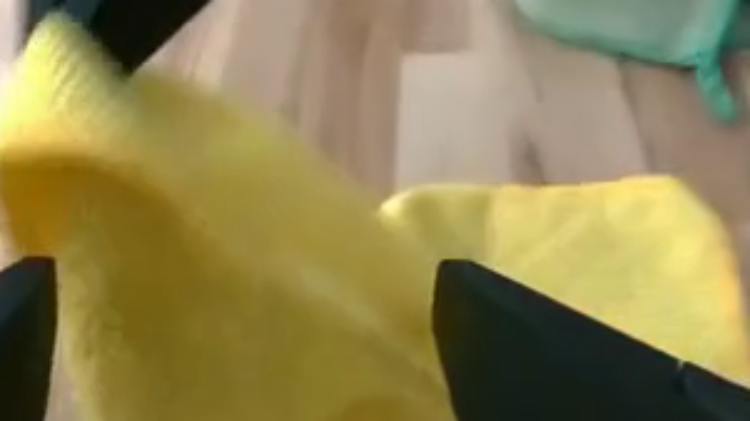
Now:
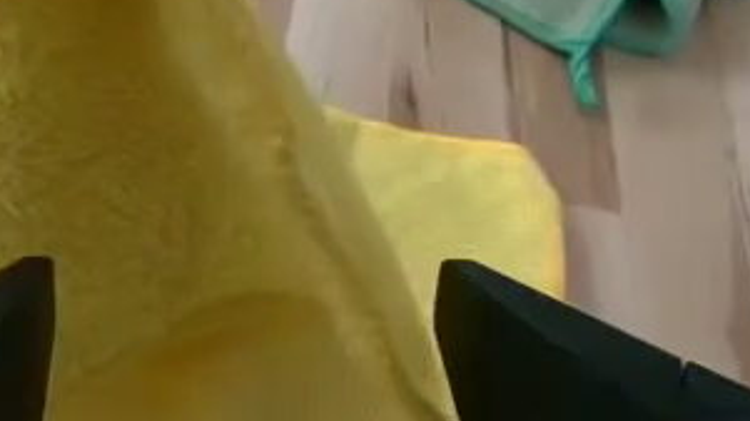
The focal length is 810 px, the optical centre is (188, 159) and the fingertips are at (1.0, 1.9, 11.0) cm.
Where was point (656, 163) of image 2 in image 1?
out of view
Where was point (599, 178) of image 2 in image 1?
out of view
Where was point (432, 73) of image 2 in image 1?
[550, 126]
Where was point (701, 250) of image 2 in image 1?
out of view
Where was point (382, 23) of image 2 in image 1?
[490, 90]
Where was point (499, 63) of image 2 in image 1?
[620, 97]
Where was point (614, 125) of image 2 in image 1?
out of view
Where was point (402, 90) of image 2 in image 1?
[523, 151]
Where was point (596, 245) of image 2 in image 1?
out of view
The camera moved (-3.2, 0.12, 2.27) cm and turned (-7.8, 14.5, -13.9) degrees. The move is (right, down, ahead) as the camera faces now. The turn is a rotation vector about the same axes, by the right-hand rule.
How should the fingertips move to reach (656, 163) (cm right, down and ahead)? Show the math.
In image 1: out of view, so can't triangulate
Estimated depth ~ 30.4 cm
Right of the camera ~ 17.8 cm
Down from the camera ~ 0.2 cm
From the fingertips = (right, down, depth) - fingertips = (17.8, 0.2, 30.4) - (1.0, 1.9, 11.0) = (16.8, -1.7, 19.4) cm
Between the fingers? no
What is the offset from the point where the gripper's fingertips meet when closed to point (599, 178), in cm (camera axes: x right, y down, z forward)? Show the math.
In image 1: out of view, so can't triangulate
Estimated depth ~ 29.8 cm
Right of the camera ~ 15.3 cm
Down from the camera ~ 0.7 cm
From the fingertips = (right, down, depth) - fingertips = (15.3, 0.7, 29.8) - (1.0, 1.9, 11.0) = (14.3, -1.2, 18.8) cm
Between the fingers? no
